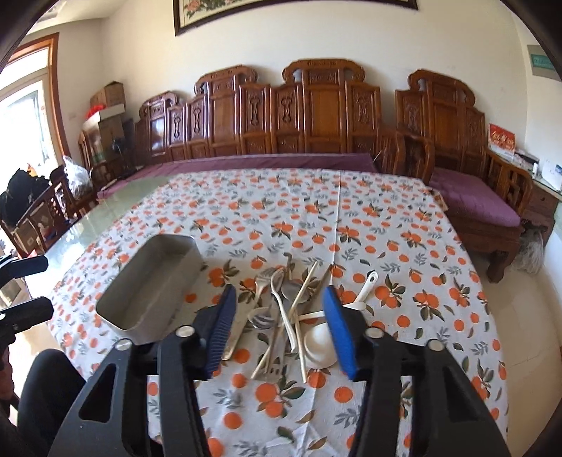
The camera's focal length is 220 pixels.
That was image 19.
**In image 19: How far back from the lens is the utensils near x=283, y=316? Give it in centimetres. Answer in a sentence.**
The camera is separated from the utensils near x=283, y=316 by 26.0 centimetres.

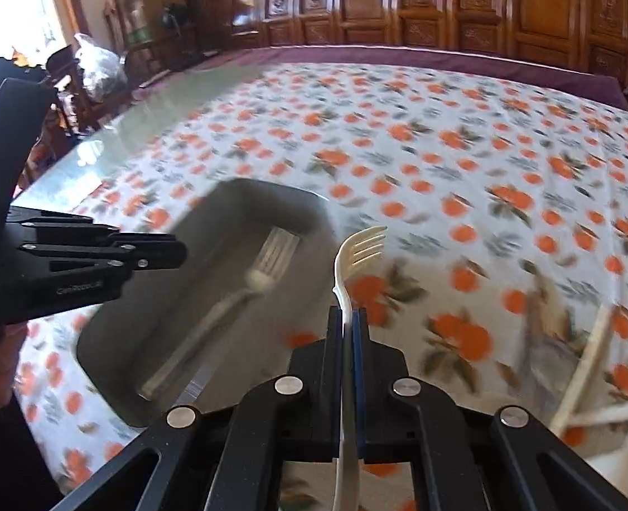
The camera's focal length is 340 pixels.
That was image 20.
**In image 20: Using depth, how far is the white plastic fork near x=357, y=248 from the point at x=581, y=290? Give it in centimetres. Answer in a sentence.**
In the real scene, the white plastic fork near x=357, y=248 and the point at x=581, y=290 are separated by 18.9 centimetres, point to point.

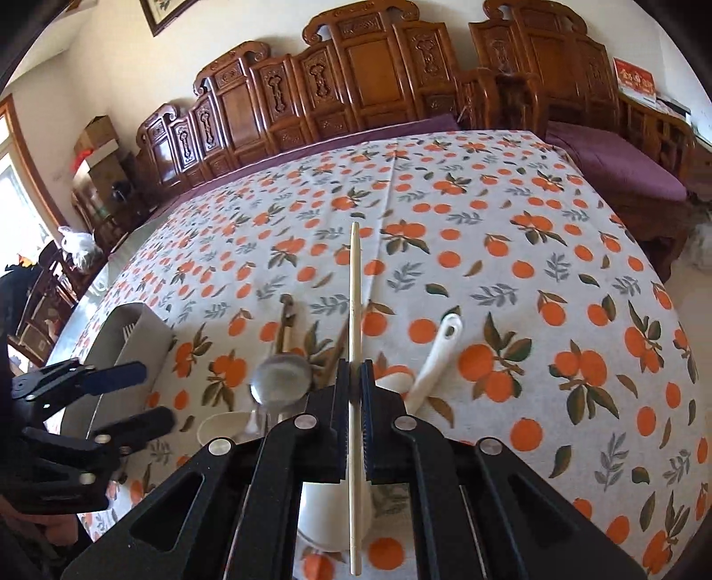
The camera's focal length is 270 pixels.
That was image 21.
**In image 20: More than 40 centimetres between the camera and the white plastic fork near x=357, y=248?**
no

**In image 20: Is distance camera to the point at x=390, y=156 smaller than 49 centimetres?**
yes

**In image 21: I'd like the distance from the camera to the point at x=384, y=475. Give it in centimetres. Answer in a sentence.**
From the lens, the point at x=384, y=475 is about 6.5 centimetres away.

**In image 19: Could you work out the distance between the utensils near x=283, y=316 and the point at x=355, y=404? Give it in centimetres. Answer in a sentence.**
The utensils near x=283, y=316 and the point at x=355, y=404 sit about 14.4 centimetres from each other.

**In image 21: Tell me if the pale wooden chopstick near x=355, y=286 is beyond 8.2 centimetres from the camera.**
yes

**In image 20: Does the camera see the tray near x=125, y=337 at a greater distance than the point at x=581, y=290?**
yes

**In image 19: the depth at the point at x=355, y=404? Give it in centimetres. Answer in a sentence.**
The scene depth at the point at x=355, y=404 is 17.5 centimetres.

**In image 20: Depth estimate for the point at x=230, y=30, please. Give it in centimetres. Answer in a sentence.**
The distance between the lens and the point at x=230, y=30 is 156.4 centimetres.

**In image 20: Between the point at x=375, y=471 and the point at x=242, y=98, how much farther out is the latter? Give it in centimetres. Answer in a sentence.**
Taking the point at x=375, y=471 as the reference, the point at x=242, y=98 is farther away by 45.0 centimetres.

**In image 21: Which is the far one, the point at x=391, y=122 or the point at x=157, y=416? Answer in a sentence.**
Seen from the camera, of the point at x=391, y=122 and the point at x=157, y=416 the further one is the point at x=391, y=122.

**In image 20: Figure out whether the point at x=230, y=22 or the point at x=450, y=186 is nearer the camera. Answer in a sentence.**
When the point at x=450, y=186 and the point at x=230, y=22 are compared by distance to the camera, the closer is the point at x=450, y=186.

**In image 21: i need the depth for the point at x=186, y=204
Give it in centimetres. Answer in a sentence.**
The range from the camera to the point at x=186, y=204 is 69.1 centimetres.

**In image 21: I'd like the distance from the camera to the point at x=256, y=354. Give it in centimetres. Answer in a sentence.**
The point at x=256, y=354 is at a depth of 22.1 centimetres.

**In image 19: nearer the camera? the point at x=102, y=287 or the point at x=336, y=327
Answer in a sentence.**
Comparing how far the point at x=102, y=287 and the point at x=336, y=327 are from the camera, the nearer is the point at x=336, y=327.

